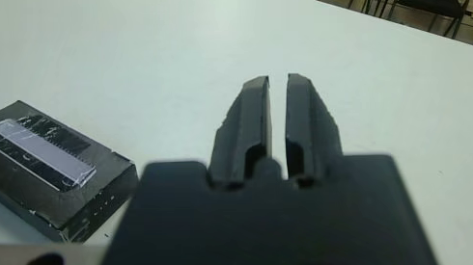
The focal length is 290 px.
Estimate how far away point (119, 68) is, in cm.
32.1
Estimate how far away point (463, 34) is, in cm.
244.8
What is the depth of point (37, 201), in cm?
16.3
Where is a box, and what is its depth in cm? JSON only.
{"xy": [53, 175], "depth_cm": 17.9}
